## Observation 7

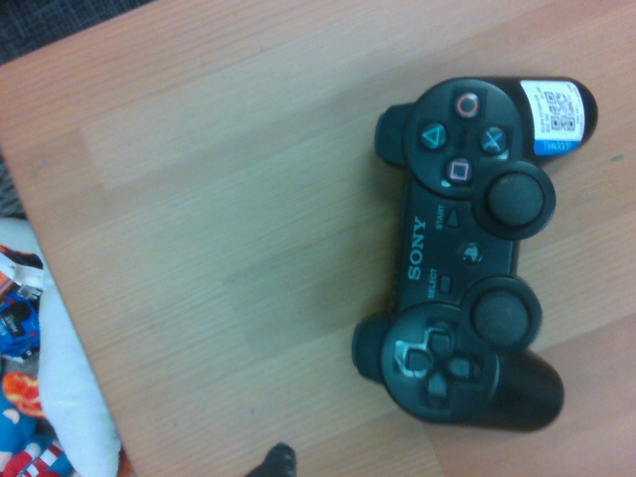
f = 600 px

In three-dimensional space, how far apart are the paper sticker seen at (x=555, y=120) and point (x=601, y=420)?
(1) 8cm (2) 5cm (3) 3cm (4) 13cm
(4)

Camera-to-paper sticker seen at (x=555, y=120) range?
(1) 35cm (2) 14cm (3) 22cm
(3)

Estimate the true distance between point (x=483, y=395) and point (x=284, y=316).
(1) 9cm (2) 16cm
(1)

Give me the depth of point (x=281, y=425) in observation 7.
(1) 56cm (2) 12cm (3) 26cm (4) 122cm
(3)

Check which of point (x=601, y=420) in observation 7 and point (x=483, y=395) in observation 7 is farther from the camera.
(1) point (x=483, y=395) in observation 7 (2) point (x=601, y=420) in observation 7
(2)

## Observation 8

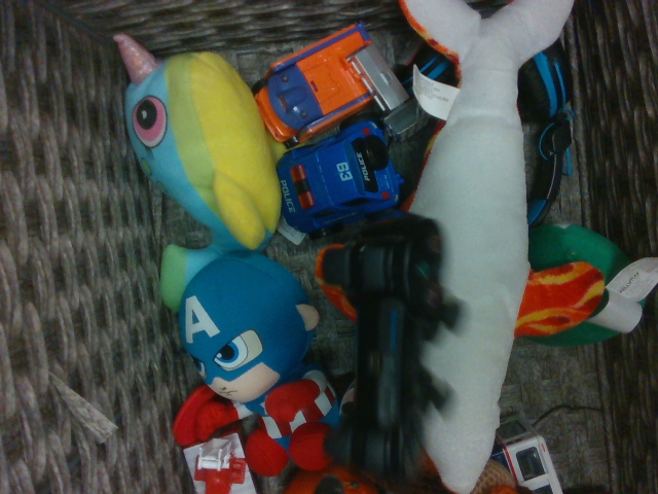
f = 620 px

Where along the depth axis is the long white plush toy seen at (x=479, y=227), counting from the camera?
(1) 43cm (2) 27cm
(2)

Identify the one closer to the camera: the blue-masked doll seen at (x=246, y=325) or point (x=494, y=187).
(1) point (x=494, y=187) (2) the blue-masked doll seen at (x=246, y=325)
(1)

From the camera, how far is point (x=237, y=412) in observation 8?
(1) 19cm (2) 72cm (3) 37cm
(3)

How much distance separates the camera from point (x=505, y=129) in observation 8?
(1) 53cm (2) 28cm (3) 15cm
(2)

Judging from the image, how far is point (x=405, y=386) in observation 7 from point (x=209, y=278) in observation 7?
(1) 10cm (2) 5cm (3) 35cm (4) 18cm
(1)

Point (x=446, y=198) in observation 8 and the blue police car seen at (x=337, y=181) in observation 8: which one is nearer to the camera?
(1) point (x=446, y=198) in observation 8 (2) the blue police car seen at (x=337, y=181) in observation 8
(1)

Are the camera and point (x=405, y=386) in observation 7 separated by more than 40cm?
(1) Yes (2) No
(2)

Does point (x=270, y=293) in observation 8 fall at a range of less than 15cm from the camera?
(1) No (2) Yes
(1)

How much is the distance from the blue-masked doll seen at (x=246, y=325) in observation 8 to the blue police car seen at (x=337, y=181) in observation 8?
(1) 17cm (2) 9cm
(2)

